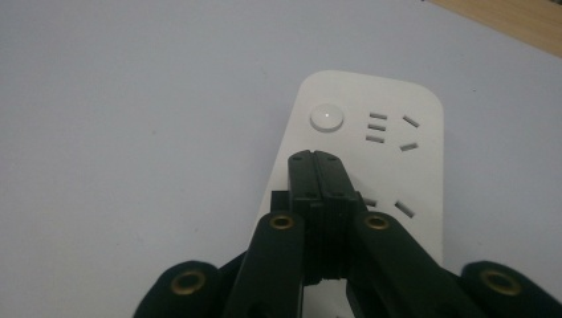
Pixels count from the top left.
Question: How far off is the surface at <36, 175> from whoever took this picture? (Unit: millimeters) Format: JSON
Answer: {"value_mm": 159}

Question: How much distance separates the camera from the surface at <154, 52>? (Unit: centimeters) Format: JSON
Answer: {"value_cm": 20.8}

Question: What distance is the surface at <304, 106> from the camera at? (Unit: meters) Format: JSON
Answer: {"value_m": 0.135}

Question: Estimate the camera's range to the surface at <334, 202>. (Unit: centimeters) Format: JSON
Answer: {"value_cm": 7.3}

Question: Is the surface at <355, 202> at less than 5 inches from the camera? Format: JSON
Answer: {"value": true}

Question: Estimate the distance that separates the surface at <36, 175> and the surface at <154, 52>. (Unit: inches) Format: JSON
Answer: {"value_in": 4.3}

